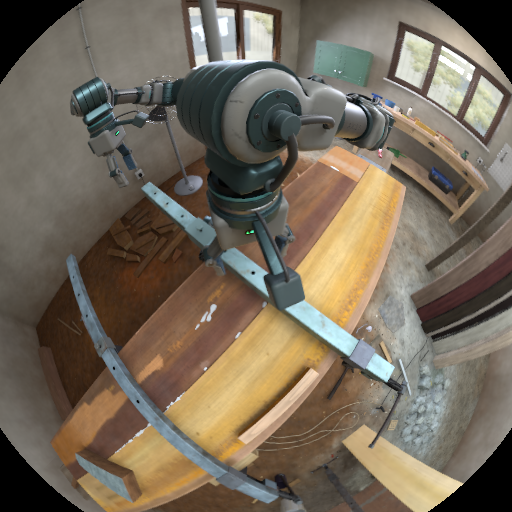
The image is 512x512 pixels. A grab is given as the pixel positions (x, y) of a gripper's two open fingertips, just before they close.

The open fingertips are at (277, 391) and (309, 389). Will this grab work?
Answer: Yes

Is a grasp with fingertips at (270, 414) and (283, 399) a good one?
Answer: No

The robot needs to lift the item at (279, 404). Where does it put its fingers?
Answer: [[266, 399], [284, 417]]

